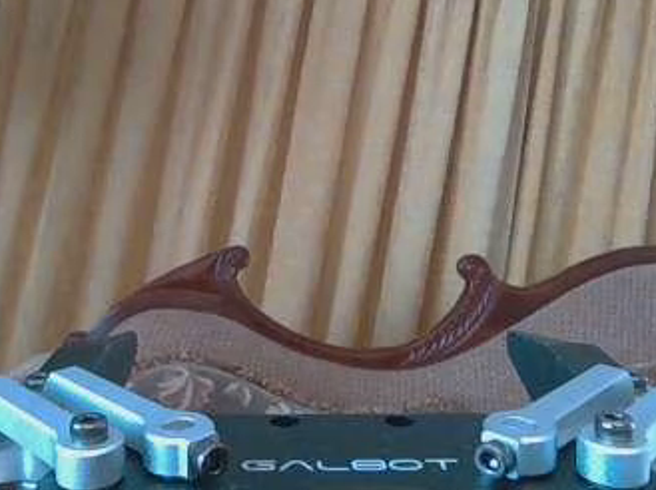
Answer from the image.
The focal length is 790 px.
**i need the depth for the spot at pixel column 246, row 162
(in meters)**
The spot at pixel column 246, row 162 sits about 2.356 meters away.

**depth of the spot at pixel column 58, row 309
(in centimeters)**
About 233.6 centimeters.

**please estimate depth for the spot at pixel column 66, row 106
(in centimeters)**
Maybe 228.8 centimeters.

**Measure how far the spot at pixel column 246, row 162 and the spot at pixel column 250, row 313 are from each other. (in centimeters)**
~67.5 centimeters

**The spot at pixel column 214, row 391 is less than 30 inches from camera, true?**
no

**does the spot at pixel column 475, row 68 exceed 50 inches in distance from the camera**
yes

